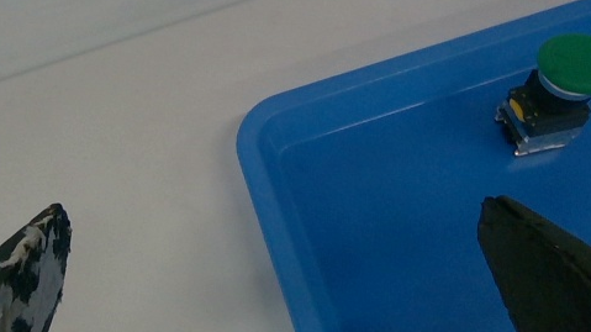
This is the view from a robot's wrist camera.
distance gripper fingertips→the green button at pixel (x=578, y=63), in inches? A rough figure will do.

9 inches

